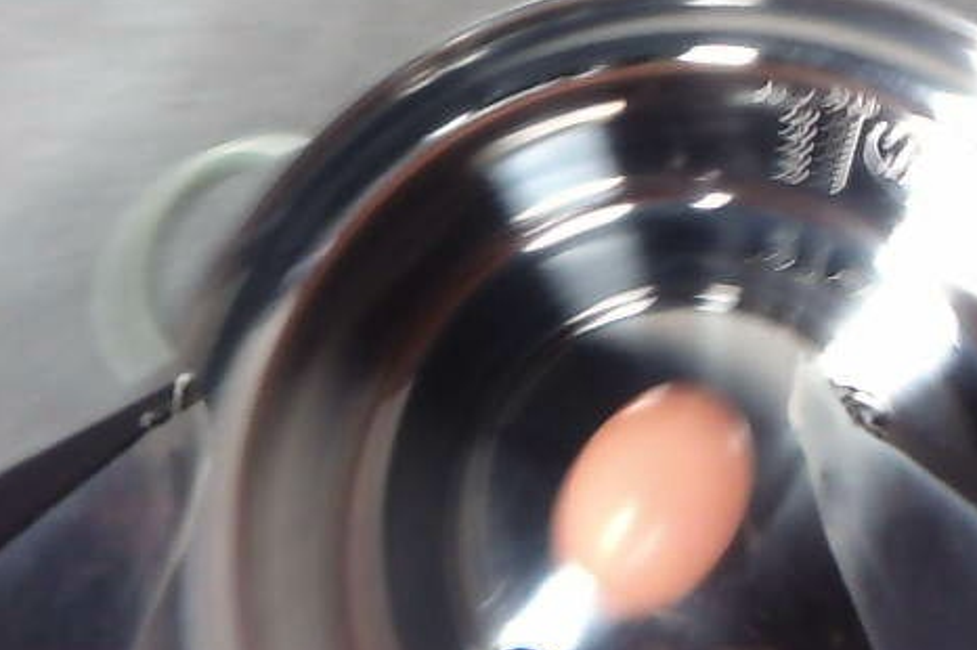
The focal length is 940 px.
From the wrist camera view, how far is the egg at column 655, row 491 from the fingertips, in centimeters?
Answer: 11.1 centimeters
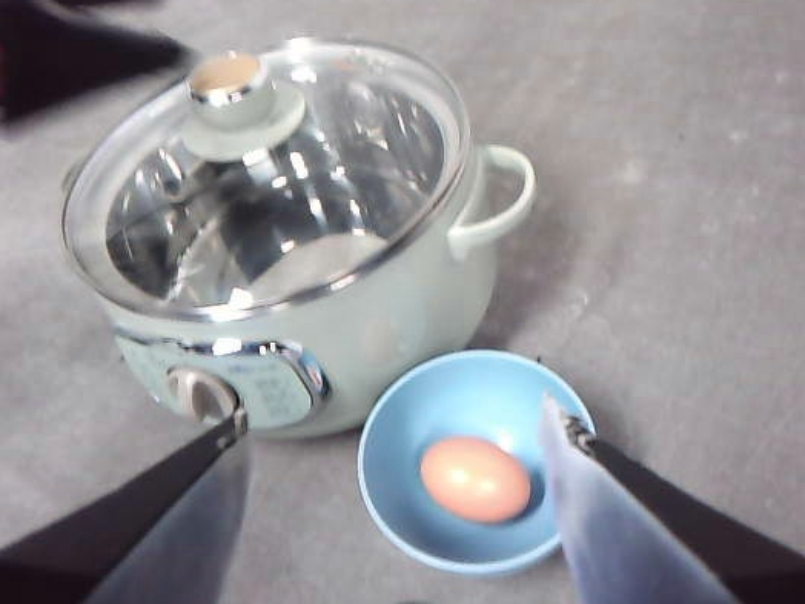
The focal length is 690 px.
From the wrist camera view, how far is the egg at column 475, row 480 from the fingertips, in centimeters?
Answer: 23.7 centimeters
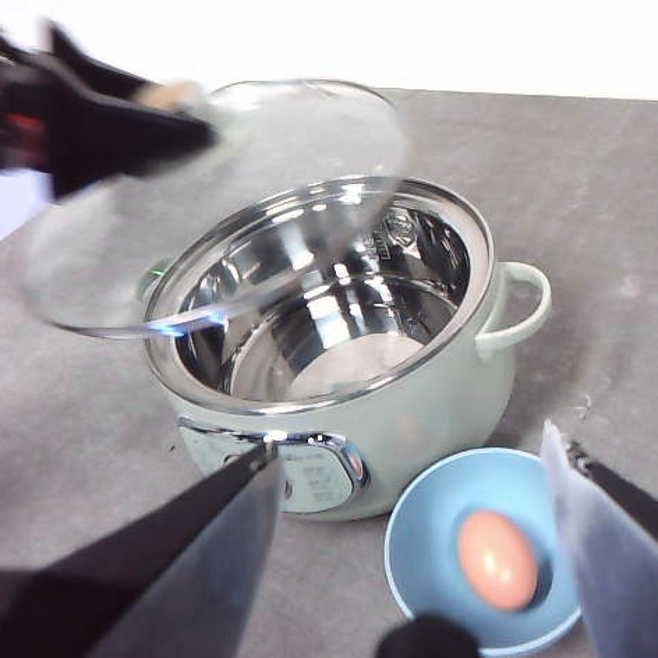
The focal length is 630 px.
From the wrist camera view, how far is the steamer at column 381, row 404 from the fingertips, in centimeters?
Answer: 21.6 centimeters
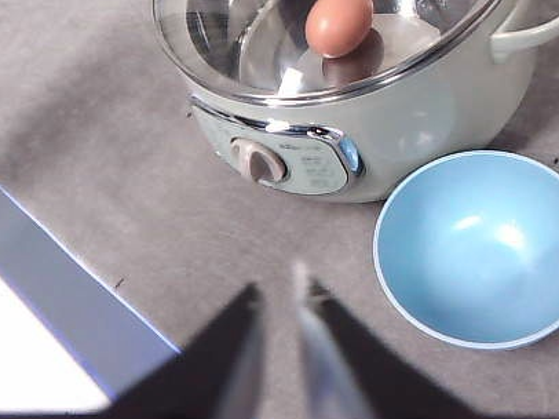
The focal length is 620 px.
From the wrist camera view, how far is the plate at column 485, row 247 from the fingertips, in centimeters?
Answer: 29.0 centimeters
